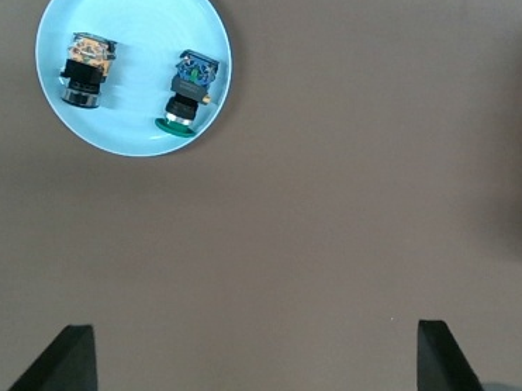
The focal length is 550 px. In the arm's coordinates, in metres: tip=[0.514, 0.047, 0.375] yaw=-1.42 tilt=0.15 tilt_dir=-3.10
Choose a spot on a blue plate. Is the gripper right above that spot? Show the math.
Blue plate: at (138, 4)
Going straight down, the gripper lands at: (290, 97)
Gap right in the image: about -0.143 m
Gap up in the image: about 0.092 m
Image right, in the arm's axes = (cos(yaw), sin(yaw)) = (cos(-1.42), sin(-1.42)) = (0.150, -0.989)
Image up, in the arm's axes = (-sin(yaw), cos(yaw)) = (0.989, 0.150)
Move = gap right * image right + gap up * image up = -0.143 * (0.150, -0.989) + 0.092 * (0.989, 0.150) = (0.070, 0.155) m
New position = tip + move = (0.514, 0.047) + (0.070, 0.155) = (0.584, 0.202) m
Length of the move = sqrt(0.070^2 + 0.155^2) = 0.170 m
Lined up (within 0.02 m)? 0.170 >= 0.02, so no
